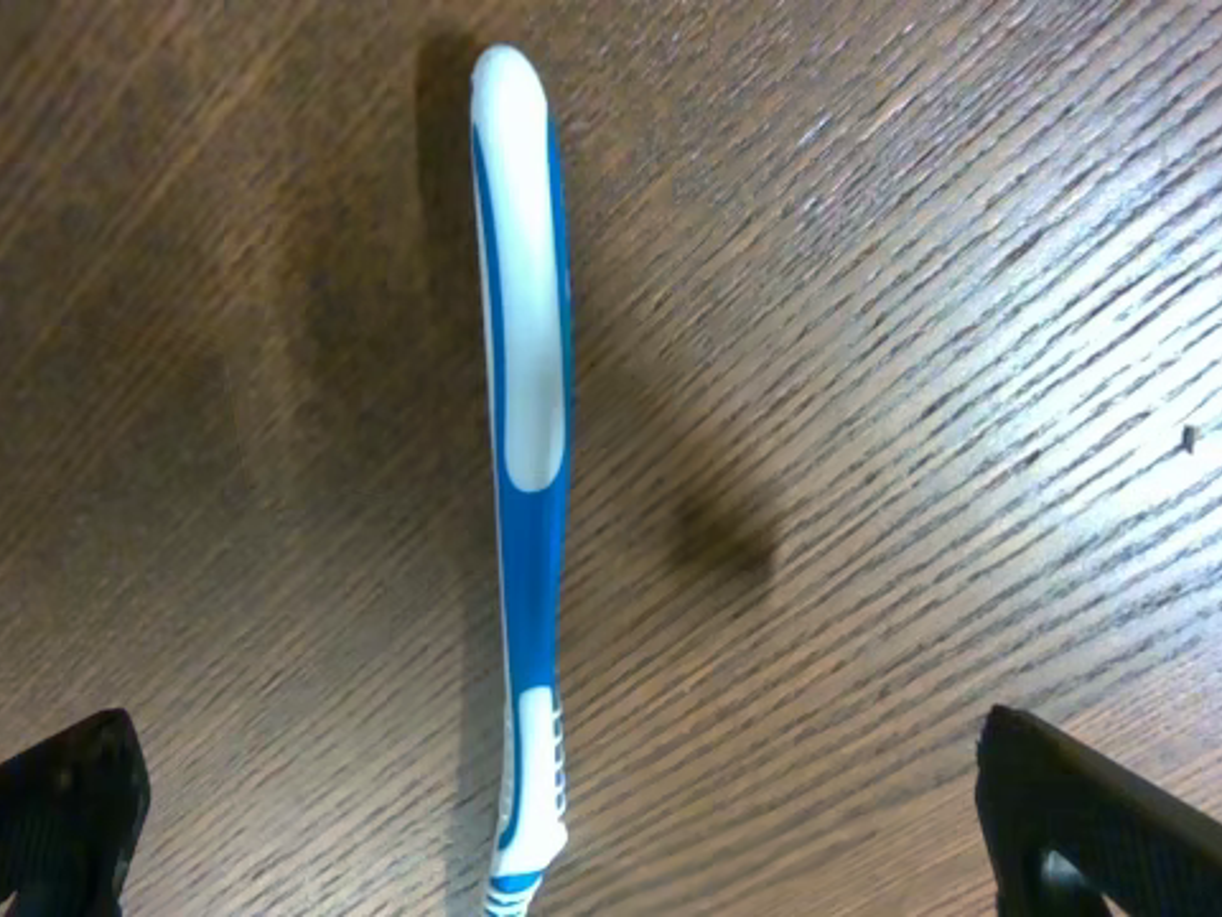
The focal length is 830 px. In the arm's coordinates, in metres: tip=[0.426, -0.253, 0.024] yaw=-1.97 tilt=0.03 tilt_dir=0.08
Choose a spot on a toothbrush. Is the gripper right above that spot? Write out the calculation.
Toothbrush: at (512, 156)
Going straight down, the gripper lands at: (544, 648)
Offset right in the image ~ -0.004 m
Offset up in the image ~ 0.063 m
Image right, in the arm's axes = (cos(yaw), sin(yaw)) = (cos(-1.97), sin(-1.97)) = (-0.389, -0.921)
Image up, in the arm's axes = (-sin(yaw), cos(yaw)) = (0.921, -0.389)
Move = offset right * image right + offset up * image up = -0.004 * (-0.389, -0.921) + 0.063 * (0.921, -0.389) = (0.060, -0.021) m
Target = tip + move = (0.426, -0.253) + (0.060, -0.021) = (0.486, -0.274) m
Length of the move = sqrt(0.060**2 + (-0.021)**2) = 0.064 m
Lined up (within 0.02 m)? 0.064 >= 0.02, so no
